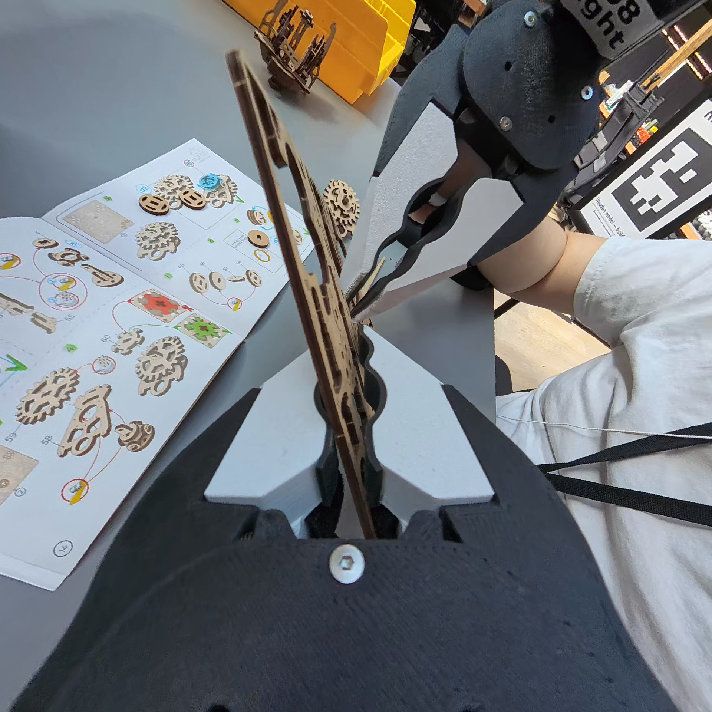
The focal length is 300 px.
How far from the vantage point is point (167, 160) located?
9.91 inches

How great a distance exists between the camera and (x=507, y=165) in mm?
143

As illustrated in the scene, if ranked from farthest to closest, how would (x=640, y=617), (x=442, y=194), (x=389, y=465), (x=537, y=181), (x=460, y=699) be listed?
(x=640, y=617), (x=442, y=194), (x=537, y=181), (x=389, y=465), (x=460, y=699)

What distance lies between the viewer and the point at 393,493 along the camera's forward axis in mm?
70

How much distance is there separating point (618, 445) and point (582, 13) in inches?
11.69

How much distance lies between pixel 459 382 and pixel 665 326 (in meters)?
0.20

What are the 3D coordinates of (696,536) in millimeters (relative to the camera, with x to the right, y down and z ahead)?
(247, 130, 216)

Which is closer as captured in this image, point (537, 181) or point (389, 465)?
point (389, 465)

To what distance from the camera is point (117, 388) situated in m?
0.16

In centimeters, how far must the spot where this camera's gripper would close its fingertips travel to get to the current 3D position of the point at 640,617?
29.3

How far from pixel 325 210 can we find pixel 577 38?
0.14 metres

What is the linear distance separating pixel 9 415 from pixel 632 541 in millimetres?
406

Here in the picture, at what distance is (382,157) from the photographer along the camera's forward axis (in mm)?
135

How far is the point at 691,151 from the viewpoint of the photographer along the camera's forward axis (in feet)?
1.97

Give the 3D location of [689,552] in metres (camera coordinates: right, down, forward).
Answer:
(0.239, 0.141, 0.214)

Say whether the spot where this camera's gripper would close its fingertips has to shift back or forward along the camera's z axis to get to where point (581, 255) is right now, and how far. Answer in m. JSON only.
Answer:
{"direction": "forward", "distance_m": 0.202}

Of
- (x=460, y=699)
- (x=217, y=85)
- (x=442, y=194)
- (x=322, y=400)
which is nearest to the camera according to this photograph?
(x=460, y=699)

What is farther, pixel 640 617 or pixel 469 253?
pixel 640 617

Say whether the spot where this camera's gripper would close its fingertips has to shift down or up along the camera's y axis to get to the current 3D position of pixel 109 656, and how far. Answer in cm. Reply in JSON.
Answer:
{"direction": "down", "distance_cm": 5.6}

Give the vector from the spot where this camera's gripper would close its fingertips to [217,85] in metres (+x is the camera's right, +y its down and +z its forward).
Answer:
(-0.150, -0.281, 0.173)

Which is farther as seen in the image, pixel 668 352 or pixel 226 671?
pixel 668 352

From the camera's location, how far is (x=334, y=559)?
0.05 meters

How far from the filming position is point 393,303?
0.500ft

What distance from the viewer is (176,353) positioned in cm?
17.8

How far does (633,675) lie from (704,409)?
0.32 metres

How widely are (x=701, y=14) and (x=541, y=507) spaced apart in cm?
786.3

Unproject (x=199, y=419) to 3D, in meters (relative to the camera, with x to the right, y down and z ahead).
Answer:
(-0.096, 0.039, 0.183)
